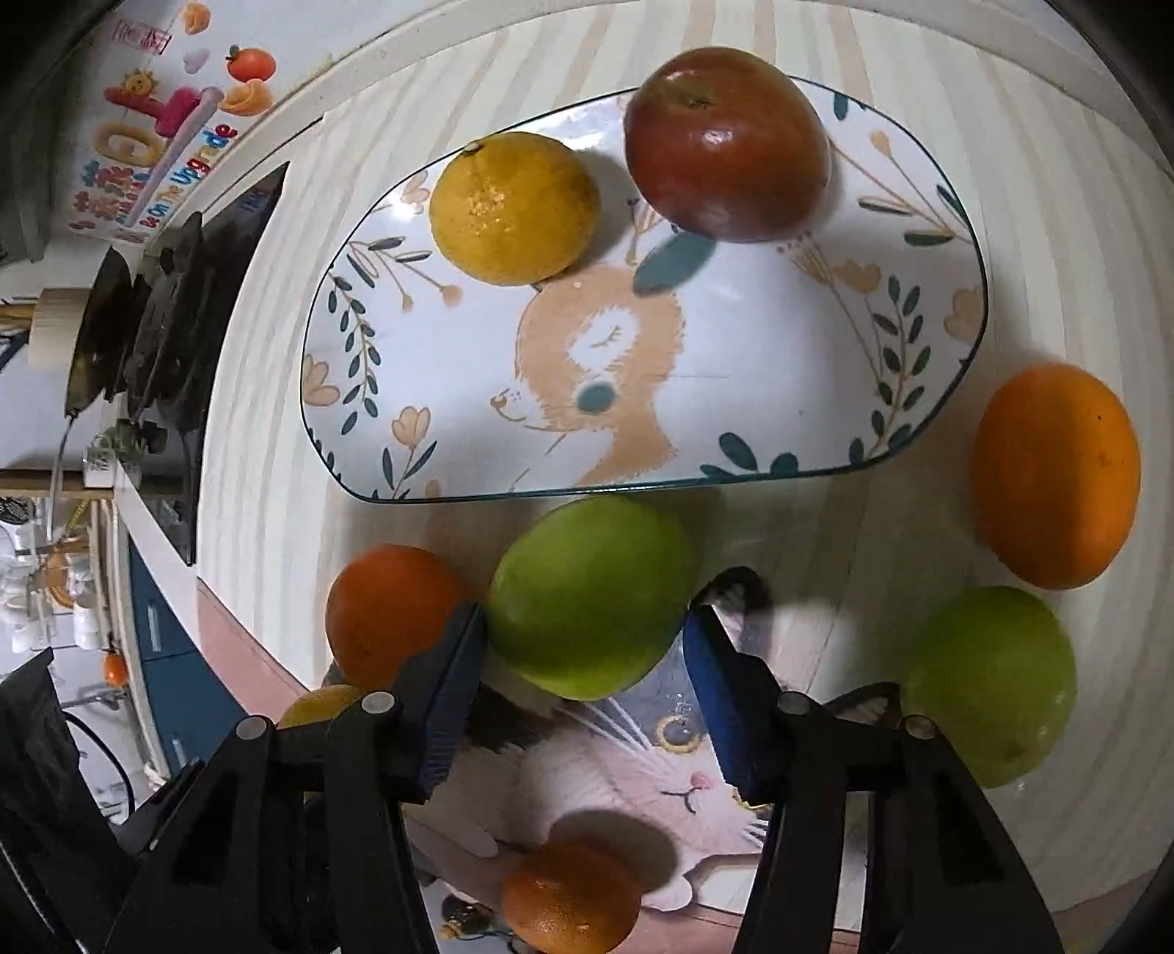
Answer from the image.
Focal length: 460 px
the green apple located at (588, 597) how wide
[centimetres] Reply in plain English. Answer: I'd put it at 4.9 centimetres.
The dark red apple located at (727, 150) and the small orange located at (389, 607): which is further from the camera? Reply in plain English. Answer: The small orange, it's more distant.
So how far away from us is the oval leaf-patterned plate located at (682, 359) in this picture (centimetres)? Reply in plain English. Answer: It's roughly 13.9 centimetres from the lens.
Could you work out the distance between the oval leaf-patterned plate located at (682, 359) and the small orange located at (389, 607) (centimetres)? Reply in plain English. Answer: 12.6 centimetres or so.
